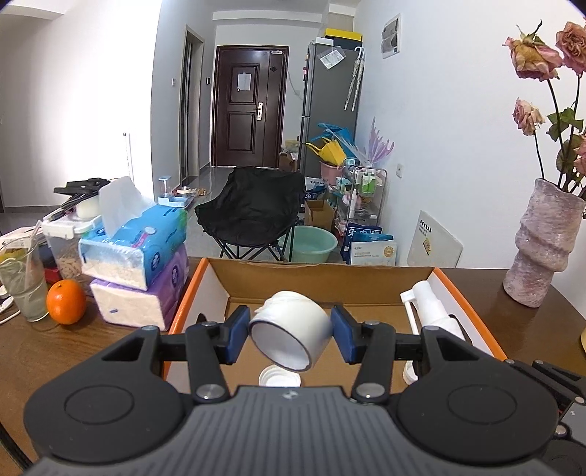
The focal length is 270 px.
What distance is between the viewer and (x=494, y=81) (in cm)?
70.5

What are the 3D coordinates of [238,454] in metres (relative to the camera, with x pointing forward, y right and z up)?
(0.039, -0.010, -0.039)

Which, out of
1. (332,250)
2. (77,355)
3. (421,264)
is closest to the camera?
(77,355)

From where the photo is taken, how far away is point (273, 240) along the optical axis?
1356 mm

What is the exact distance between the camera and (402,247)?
62.98 inches

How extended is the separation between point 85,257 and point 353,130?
2855 mm

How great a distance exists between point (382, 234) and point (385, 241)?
14.6 centimetres

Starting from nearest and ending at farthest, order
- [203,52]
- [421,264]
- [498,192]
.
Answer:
[498,192] → [421,264] → [203,52]

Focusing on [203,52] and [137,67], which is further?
[203,52]

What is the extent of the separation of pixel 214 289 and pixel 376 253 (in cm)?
142.2

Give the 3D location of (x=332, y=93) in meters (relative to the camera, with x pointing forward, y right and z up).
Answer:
(2.499, 0.412, 1.556)

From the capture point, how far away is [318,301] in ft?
1.253

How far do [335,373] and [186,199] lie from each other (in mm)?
2625

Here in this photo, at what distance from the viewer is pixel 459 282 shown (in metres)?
0.466

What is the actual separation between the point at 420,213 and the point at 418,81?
0.824 m

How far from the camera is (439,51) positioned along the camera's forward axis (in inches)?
40.79

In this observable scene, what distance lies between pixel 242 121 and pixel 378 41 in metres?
2.790

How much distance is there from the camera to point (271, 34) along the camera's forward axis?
3.437 m

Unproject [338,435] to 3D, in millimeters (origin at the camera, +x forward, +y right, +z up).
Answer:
(45, 9, -38)

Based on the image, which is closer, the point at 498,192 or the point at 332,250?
the point at 498,192

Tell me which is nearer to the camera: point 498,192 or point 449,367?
point 449,367

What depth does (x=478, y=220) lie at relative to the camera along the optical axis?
2.992 ft

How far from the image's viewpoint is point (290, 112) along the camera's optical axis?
411.5 centimetres
